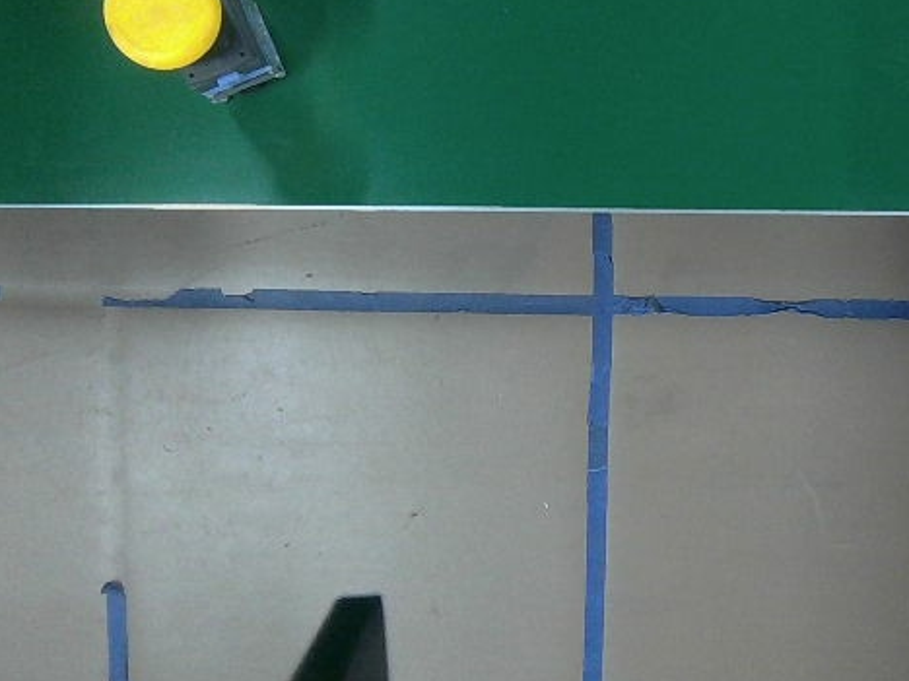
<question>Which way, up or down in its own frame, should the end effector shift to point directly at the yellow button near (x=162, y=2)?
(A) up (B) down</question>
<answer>(A) up</answer>
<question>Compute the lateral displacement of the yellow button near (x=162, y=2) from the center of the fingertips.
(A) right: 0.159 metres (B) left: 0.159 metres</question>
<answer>(B) left: 0.159 metres</answer>
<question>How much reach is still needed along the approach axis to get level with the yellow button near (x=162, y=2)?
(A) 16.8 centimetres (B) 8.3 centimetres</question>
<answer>(A) 16.8 centimetres</answer>
